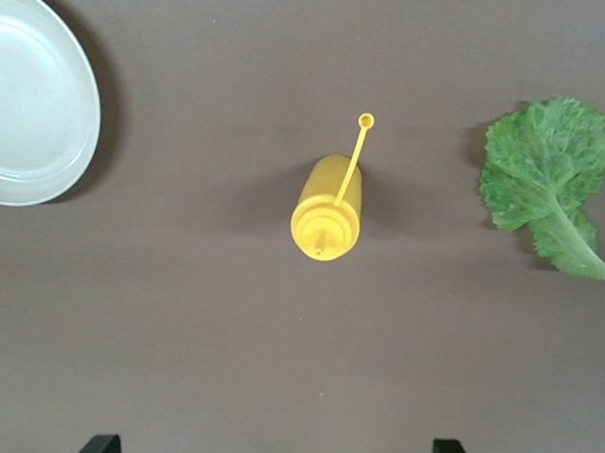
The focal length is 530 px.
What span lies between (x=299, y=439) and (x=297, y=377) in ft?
0.290

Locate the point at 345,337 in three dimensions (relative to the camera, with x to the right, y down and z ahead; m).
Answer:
(0.045, 0.117, 0.549)

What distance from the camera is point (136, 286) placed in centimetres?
55.4

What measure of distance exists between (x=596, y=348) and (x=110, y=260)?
1.661 ft

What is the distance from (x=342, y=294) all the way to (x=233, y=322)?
0.120 meters

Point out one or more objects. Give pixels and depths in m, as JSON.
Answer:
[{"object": "bottle", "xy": [327, 208], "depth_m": 0.349}]

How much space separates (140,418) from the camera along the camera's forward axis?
61.3 centimetres

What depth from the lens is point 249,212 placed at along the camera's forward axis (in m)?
0.514

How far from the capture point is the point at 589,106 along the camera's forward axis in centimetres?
44.9

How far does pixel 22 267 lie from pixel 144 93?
0.235m

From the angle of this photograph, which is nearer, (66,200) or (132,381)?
(66,200)

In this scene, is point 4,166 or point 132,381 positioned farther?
point 132,381

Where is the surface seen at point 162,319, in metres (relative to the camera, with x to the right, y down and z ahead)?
(-0.150, 0.100, 0.565)

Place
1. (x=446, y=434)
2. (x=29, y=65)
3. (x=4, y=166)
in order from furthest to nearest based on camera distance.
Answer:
1. (x=446, y=434)
2. (x=4, y=166)
3. (x=29, y=65)

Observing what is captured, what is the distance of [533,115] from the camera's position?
0.446 meters

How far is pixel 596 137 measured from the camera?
0.446m

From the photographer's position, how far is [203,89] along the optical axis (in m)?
0.480

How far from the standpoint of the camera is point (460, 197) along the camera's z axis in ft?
1.600
